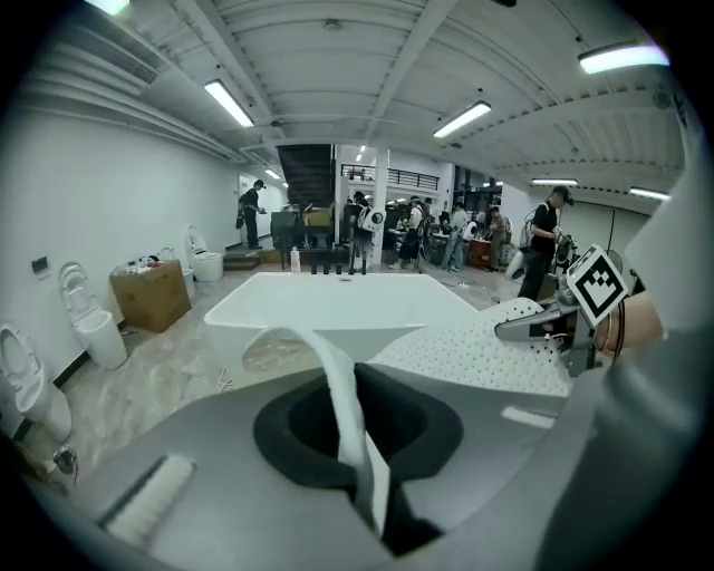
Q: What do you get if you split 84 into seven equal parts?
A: Each part is 12.
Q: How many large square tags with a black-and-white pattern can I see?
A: There is one patterned square tag.
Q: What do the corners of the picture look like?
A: Dark, with a rounded fisheye edge.
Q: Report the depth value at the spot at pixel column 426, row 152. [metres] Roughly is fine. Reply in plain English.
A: The spot at pixel column 426, row 152 appears at a camera distance of 3.1 m.
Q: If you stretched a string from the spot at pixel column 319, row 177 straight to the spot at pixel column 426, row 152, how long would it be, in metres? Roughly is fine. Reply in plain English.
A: The spot at pixel column 319, row 177 and the spot at pixel column 426, row 152 are 2.8 m apart.
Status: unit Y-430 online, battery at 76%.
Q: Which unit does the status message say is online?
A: The unit online is Y-430.
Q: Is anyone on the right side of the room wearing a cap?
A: Yes, a person standing on the right is wearing a dark cap.
